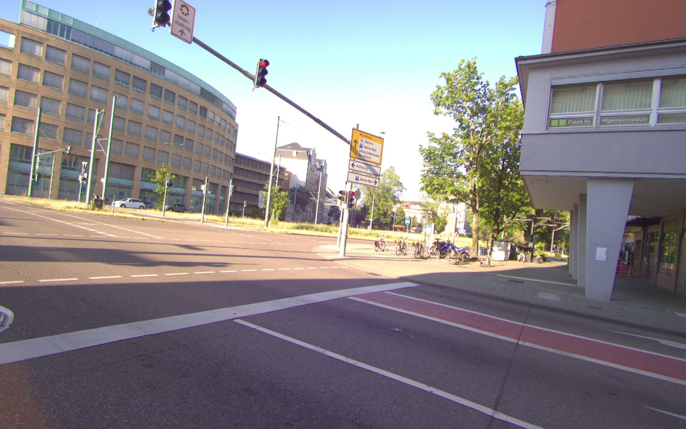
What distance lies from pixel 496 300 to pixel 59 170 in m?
62.3

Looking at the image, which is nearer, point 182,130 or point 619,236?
point 619,236

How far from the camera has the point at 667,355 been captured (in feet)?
20.9

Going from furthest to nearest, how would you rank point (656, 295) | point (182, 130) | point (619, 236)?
point (182, 130)
point (656, 295)
point (619, 236)

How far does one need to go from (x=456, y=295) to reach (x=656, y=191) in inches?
366

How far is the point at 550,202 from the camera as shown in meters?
20.2

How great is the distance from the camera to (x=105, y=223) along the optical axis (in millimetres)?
17059

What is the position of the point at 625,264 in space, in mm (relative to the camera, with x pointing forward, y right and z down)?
(28093, 22357, 3110)

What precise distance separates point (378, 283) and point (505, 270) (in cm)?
1403

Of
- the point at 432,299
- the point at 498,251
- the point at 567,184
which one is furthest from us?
the point at 498,251

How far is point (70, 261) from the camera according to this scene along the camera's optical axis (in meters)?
7.34

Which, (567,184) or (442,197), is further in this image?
(442,197)

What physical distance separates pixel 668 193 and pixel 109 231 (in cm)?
2182

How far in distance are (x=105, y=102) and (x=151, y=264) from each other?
6034 centimetres

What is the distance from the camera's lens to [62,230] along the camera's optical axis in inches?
480

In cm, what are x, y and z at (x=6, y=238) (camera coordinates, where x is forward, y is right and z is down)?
(920, -882, 36)

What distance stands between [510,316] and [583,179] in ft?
24.4

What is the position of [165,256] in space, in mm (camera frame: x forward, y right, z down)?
(9857, -5010, 856)

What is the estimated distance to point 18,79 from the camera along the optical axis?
47894mm

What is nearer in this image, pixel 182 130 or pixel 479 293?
pixel 479 293

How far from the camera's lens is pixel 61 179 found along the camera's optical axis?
180 ft

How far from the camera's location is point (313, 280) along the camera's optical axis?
9.22m

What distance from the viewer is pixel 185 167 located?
68909 millimetres
